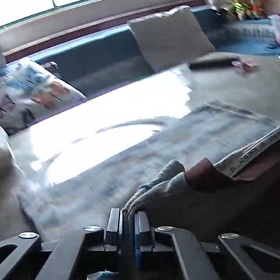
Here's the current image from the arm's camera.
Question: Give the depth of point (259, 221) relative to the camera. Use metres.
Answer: 0.30 m

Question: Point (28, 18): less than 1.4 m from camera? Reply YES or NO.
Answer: NO

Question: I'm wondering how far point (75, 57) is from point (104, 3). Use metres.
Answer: 1.10 m

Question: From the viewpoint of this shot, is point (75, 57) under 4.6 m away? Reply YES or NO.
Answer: YES

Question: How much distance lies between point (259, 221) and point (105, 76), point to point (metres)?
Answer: 2.01 m

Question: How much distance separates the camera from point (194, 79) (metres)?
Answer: 0.79 m

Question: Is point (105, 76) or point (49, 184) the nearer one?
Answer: point (49, 184)

